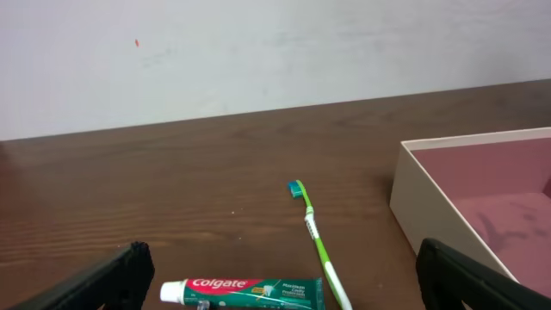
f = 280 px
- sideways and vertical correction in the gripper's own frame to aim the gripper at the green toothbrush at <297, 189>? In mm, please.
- Right 26 millimeters, then down 133 millimeters.
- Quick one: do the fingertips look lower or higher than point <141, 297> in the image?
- Higher.
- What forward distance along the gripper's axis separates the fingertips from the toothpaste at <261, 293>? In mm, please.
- ~95 millimeters.
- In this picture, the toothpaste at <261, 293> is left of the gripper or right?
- Left.
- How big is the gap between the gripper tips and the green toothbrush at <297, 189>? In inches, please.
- ~11.1 inches.
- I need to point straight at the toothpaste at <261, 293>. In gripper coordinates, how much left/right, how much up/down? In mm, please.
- Left 14 millimeters, then down 143 millimeters.
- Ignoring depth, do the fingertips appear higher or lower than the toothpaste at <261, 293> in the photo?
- Higher.
